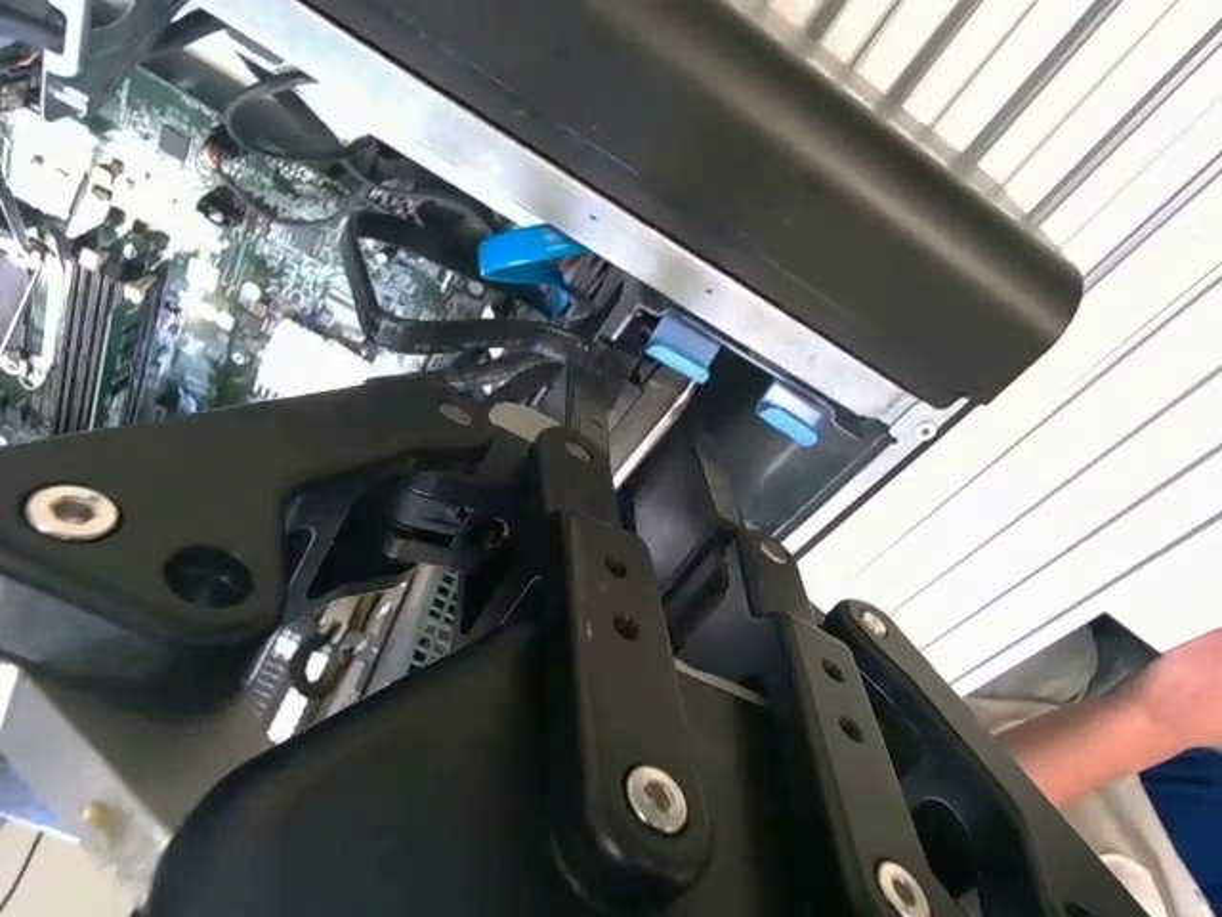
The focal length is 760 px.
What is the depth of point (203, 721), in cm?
6.8
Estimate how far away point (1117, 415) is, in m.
0.352
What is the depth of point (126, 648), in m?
0.062
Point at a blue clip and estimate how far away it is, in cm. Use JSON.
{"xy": [783, 409], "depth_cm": 18.4}
